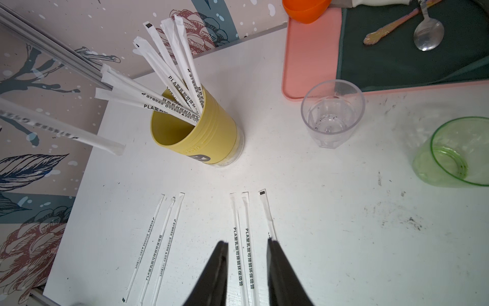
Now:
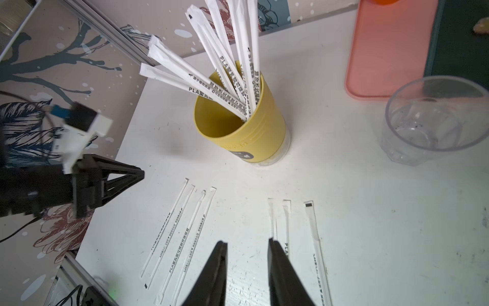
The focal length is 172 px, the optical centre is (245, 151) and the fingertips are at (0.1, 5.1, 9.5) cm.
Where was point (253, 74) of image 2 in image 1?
[196, 89]
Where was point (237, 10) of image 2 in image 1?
[173, 42]
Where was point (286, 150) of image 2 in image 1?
[241, 149]
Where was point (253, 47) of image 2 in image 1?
[191, 69]
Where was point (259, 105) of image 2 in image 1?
[203, 113]
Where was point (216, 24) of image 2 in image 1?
[161, 50]
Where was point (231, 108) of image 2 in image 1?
[185, 118]
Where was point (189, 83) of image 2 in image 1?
[143, 100]
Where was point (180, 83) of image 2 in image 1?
[136, 101]
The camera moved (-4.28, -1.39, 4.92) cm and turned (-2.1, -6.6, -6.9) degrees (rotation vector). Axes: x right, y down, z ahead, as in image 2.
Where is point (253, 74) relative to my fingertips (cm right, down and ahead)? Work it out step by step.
In image 1: (196, 89)
Lens distortion: small
Without the rotation = (196, 89) rotated by (2.1, 6.6, 6.9) degrees = (224, 79)
Parallax in x = 224 − 253 = -29 px
Pixels from centre = 224 − 245 = -21 px
Depth = (focal length × move right − pixels from centre × move ahead) / parallax = (172 × (-4.28) − (-21) × 4.92) / (-29) = (-736.16 − (-103.32)) / (-29) = -632.84 / (-29) = 21.8 cm
Right of the camera ≈ 1.0 cm
Down from the camera ≈ -9.1 cm
From the fingertips = (right, down, depth) − fingertips = (1.0, -9.1, 21.8) − (0.1, 5.1, 9.5) = (0.9, -14.2, 12.3) cm
Is that point where the fingertips would close? no
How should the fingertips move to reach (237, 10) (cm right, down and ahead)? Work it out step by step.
In image 1: (173, 42)
Lens distortion: small, but non-square pixels can throw off triangulation
Estimated depth ≈ 19.3 cm
Right of the camera ≈ -0.9 cm
Down from the camera ≈ -14.8 cm
From the fingertips = (right, down, depth) − fingertips = (-0.9, -14.8, 19.3) − (0.1, 5.1, 9.5) = (-1.0, -19.9, 9.8) cm
Is that point where the fingertips would close? no
